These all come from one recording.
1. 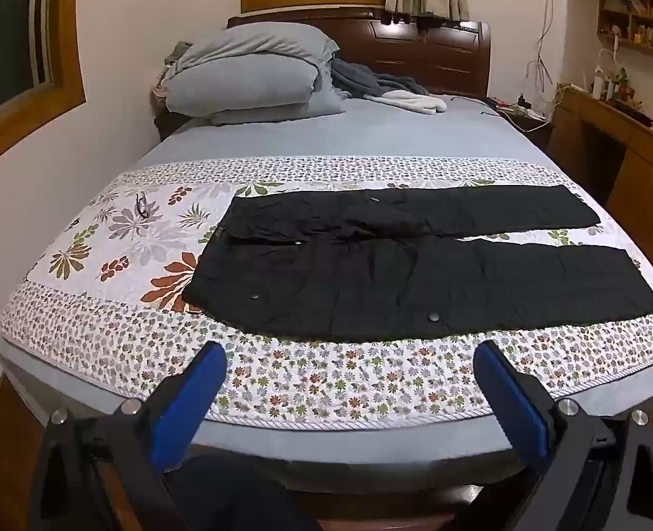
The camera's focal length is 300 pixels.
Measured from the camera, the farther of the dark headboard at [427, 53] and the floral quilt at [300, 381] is the dark headboard.
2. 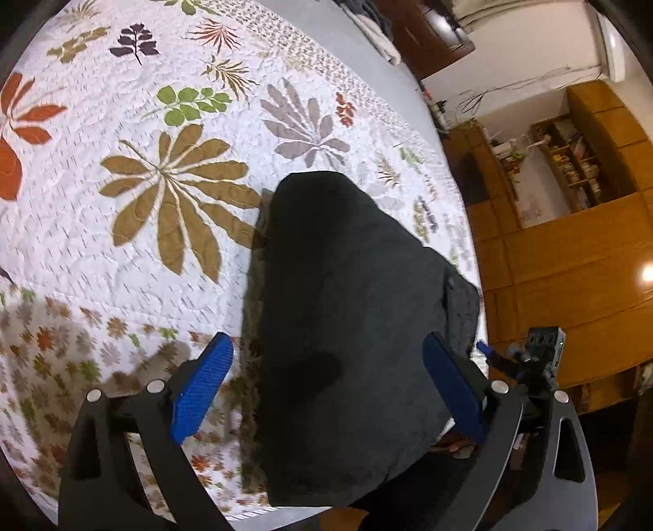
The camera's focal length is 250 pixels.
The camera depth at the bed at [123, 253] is 12.4 centimeters.
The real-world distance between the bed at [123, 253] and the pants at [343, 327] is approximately 15.7 centimeters.
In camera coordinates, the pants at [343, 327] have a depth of 16.2 centimeters.
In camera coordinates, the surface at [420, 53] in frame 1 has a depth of 161.7 centimeters.
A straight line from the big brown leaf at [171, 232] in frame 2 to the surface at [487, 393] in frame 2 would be 20.2 centimeters long.
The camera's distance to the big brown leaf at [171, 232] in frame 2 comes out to 15.4 centimeters.
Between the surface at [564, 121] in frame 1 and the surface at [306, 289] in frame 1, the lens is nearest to the surface at [306, 289] in frame 1.
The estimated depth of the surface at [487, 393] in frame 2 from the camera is 7.0 centimeters.
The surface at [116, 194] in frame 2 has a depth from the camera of 12.1 centimeters.
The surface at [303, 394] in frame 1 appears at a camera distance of 36.9 centimeters.
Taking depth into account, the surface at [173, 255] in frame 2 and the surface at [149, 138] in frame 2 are 10.1 centimeters apart.
